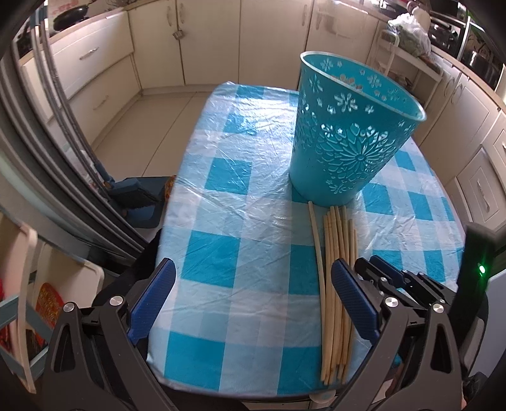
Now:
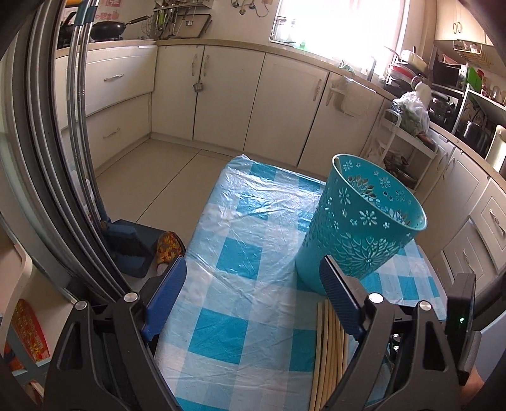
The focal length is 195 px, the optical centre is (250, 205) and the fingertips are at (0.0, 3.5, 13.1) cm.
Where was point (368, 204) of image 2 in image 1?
[343, 87]
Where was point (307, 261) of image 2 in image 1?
[298, 168]
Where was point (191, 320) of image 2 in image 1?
[182, 245]
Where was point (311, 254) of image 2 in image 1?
[300, 158]
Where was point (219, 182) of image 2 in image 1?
[205, 110]
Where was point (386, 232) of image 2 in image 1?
[372, 118]
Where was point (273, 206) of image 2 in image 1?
[262, 122]
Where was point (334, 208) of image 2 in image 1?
[308, 99]
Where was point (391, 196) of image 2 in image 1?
[384, 95]
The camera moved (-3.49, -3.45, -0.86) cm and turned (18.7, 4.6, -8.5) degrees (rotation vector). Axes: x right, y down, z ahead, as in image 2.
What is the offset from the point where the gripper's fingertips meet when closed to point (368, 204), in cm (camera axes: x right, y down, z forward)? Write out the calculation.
Match in image 1: (343, 87)
Lens distortion: noticeable, but triangulation still works here
With the camera's turn undone = (343, 87) rotated by (-18.7, -4.6, 8.5) degrees = (325, 175)
Disparity in x = 325 - 368 = -43 px
Pixels from centre = 325 - 250 = 75 px
Depth = (focal length * move right - pixels from centre * move ahead) / disparity = (195 * (-3.49) - 75 * (-0.86)) / (-43) = (-680.55 - (-64.5)) / (-43) = -616.05 / (-43) = 14.3 cm
Right of the camera ≈ 10.0 cm
Down from the camera ≈ -0.1 cm
From the fingertips = (right, down, depth) - fingertips = (10.0, -0.1, 14.3) - (0.0, 3.5, 13.1) = (10.0, -3.6, 1.2) cm
Between the fingers? no
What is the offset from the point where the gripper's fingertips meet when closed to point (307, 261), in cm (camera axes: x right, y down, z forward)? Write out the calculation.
Match in image 1: (298, 168)
Lens distortion: too large to triangulate
Depth ≈ 23.7 cm
Right of the camera ≈ 7.3 cm
Down from the camera ≈ 7.2 cm
From the fingertips = (right, down, depth) - fingertips = (7.3, 7.2, 23.7) - (0.0, 3.5, 13.1) = (7.3, 3.7, 10.6) cm
Between the fingers? no
